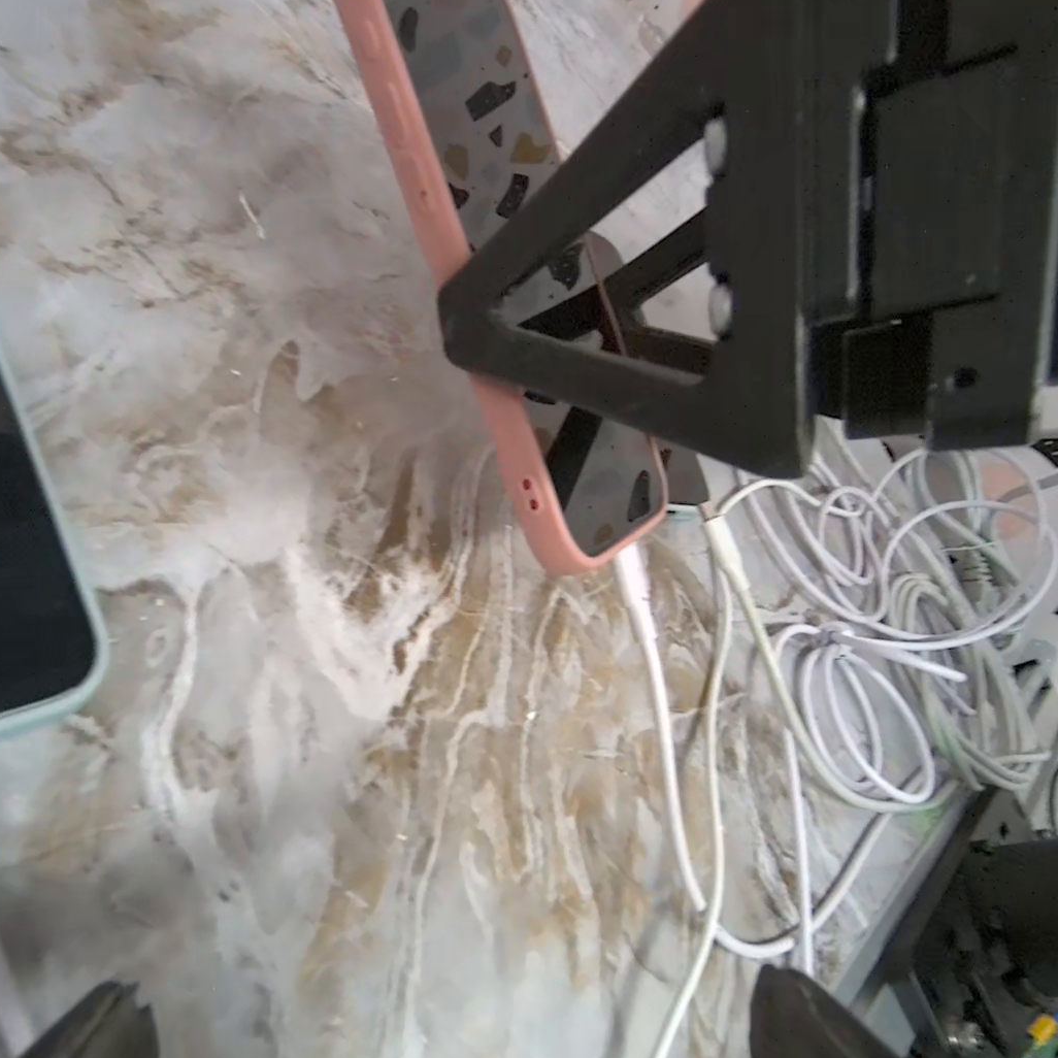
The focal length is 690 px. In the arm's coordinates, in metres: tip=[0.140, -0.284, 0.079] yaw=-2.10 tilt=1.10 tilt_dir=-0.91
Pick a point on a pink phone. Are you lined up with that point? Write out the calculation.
Pink phone: at (433, 31)
Where the gripper would land if lowered vertically: (259, 1015)
Gap right in the picture ≈ -0.021 m (measured in the arm's xy plane; from this camera angle, the point appears right of the landing spot)
Gap up in the picture ≈ 0.186 m
Picture right, in the arm's axes = (cos(yaw), sin(yaw)) = (cos(-2.10), sin(-2.10)) = (-0.505, -0.863)
Picture up, in the arm's axes = (-sin(yaw), cos(yaw)) = (0.863, -0.505)
Move = gap right × picture right + gap up × picture up = -0.021 × (-0.505, -0.863) + 0.186 × (0.863, -0.505) = (0.171, -0.076) m
Target = tip + move = (0.140, -0.284) + (0.171, -0.076) = (0.311, -0.360) m
Length of the move = √(0.171² + (-0.076)²) = 0.187 m
Lined up (within 0.02 m)? 0.187 ≥ 0.02, so no
